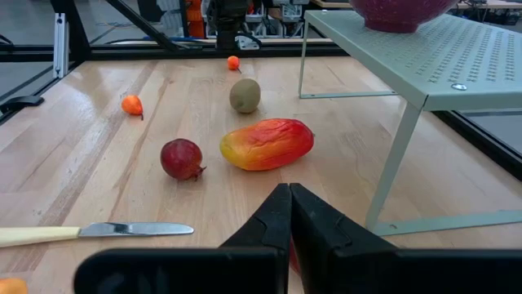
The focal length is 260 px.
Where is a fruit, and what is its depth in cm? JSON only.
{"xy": [265, 145], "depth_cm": 31.8}
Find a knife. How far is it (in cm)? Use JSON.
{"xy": [15, 236], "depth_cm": 24.6}
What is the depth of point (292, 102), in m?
0.50
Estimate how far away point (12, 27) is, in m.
2.81
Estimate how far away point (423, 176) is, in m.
0.34
